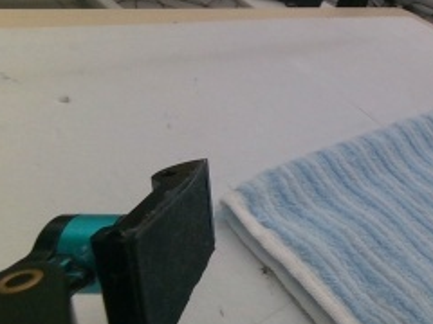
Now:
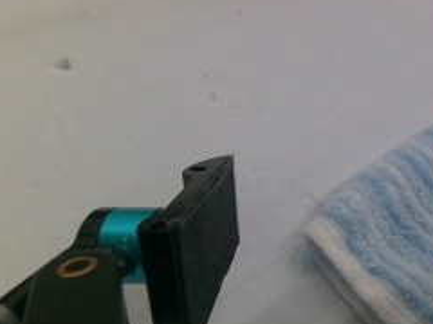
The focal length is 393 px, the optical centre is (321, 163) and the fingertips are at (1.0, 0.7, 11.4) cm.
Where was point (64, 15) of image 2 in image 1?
[68, 71]
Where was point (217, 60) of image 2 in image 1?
[175, 106]
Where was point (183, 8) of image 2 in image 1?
[154, 74]
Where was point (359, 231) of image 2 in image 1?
[257, 200]
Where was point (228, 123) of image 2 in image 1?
[178, 143]
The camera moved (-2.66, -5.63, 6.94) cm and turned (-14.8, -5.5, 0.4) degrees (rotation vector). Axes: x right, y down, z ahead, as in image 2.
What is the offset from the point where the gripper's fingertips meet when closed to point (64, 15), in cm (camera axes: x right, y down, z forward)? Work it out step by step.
Match in image 1: (68, 71)
Lens distortion: small
With the camera's turn undone = (68, 71) rotated by (14.8, 5.5, -0.4) degrees = (96, -35)
Disparity in y = -35 - 15 = -50 px
Pixels from centre = -35 - 163 = -198 px
Depth = (focal length * move down - pixels from centre * move ahead) / disparity = (393 * (-5.63) - (-198) * 6.94) / (-50) = (-2212.59 - (-1374.12)) / (-50) = -838.47 / (-50) = 16.8 cm
Right of the camera = (x - centre x) * depth / focal length = (64 - 321) * 16.8 / 393 = -11.0 cm
Down from the camera = (y - centre y) * depth / focal length = (15 - 163) * 16.8 / 393 = -6.3 cm
Offset = (right, down, depth) - fingertips = (-11.0, -6.3, 16.8) - (1.0, 0.7, 11.4) = (-12.0, -7.0, 5.4) cm
Between the fingers? no
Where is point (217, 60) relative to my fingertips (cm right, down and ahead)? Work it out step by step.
Match in image 1: (175, 106)
Lens distortion: small
With the camera's turn undone = (175, 106) rotated by (14.8, 5.5, -0.4) degrees = (207, 0)
Disparity in y = 0 - 60 = -60 px
Pixels from centre = 0 - 163 = -163 px
Depth = (focal length * move down - pixels from centre * move ahead) / disparity = (393 * (-5.63) - (-163) * 6.94) / (-60) = (-2212.59 - (-1131.22)) / (-60) = -1081.37 / (-60) = 18.0 cm
Right of the camera = (x - centre x) * depth / focal length = (217 - 321) * 18.0 / 393 = -4.8 cm
Down from the camera = (y - centre y) * depth / focal length = (60 - 163) * 18.0 / 393 = -4.7 cm
Offset = (right, down, depth) - fingertips = (-4.8, -4.7, 18.0) - (1.0, 0.7, 11.4) = (-5.8, -5.4, 6.6) cm
Between the fingers? no
